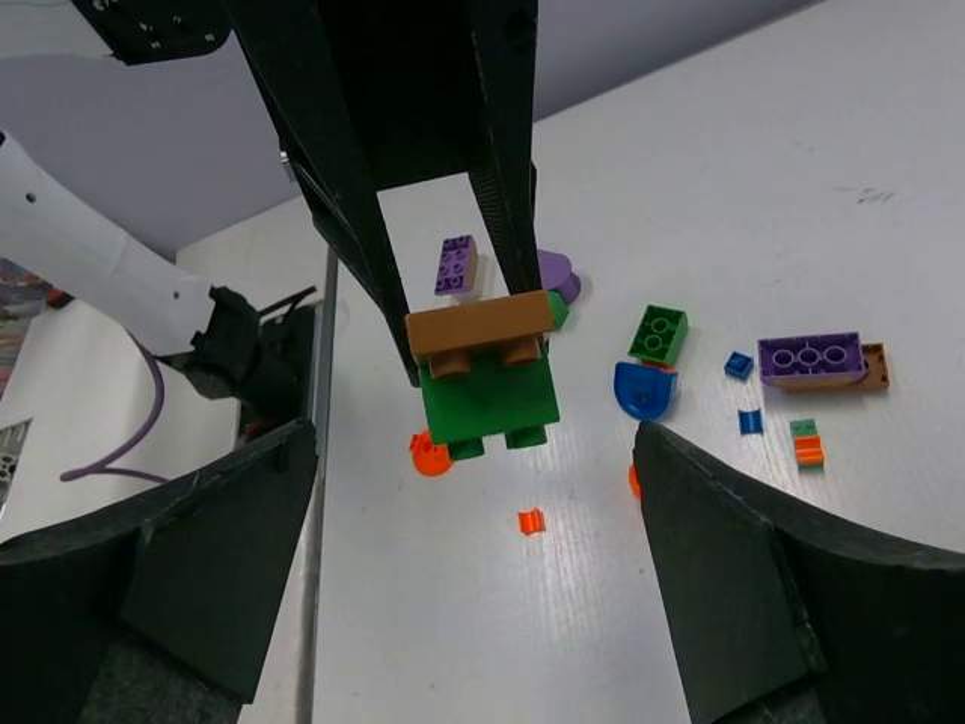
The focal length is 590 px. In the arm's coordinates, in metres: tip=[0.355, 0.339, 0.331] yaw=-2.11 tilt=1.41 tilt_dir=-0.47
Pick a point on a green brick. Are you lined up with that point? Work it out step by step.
Green brick: pixel (484, 404)
Going straight down, the gripper lands at: (473, 432)
Gap right in the image ≈ 0.008 m
Gap up in the image ≈ 0.002 m
Image right, in the arm's axes = (cos(yaw), sin(yaw)) = (cos(-2.11), sin(-2.11)) = (-0.513, -0.858)
Image up, in the arm's axes = (-sin(yaw), cos(yaw)) = (0.858, -0.513)
Move = gap right * image right + gap up * image up = 0.008 * (-0.513, -0.858) + 0.002 * (0.858, -0.513) = (-0.002, -0.008) m
Target = tip + move = (0.355, 0.339) + (-0.002, -0.008) = (0.353, 0.331) m
Distance to move = sqrt((-0.002)^2 + (-0.008)^2) = 0.008 m
Lined up (within 0.02 m)? 0.008 < 0.02, so yes
